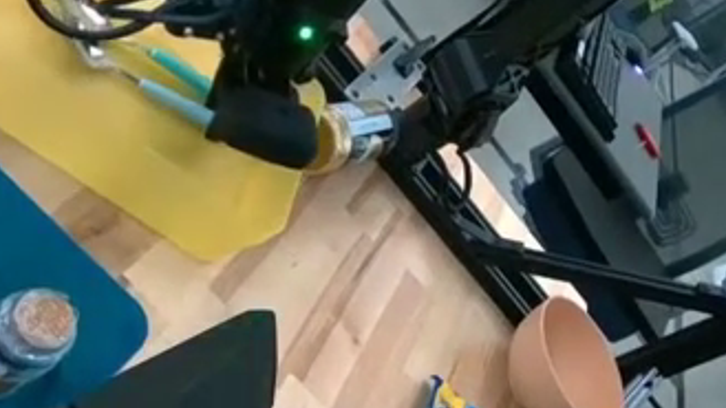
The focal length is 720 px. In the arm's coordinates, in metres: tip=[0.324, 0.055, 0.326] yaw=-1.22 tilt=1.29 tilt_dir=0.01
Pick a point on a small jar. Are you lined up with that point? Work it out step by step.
Small jar: pixel (16, 340)
Where the gripper would land if it went straight down: below the picture
Gap right in the picture ≈ -0.007 m
Gap up in the picture ≈ 0.127 m
Picture right, in the arm's axes = (cos(yaw), sin(yaw)) = (cos(-1.22), sin(-1.22)) = (0.344, -0.939)
Picture up, in the arm's axes = (-sin(yaw), cos(yaw)) = (0.939, 0.344)
Move = gap right × picture right + gap up × picture up = -0.007 × (0.344, -0.939) + 0.127 × (0.939, 0.344) = (0.117, 0.050) m
Target = tip + move = (0.324, 0.055) + (0.117, 0.050) = (0.441, 0.105) m
Distance to move = √(0.117² + 0.050²) = 0.127 m
Lined up (within 0.02 m)? 0.127 ≥ 0.02, so no
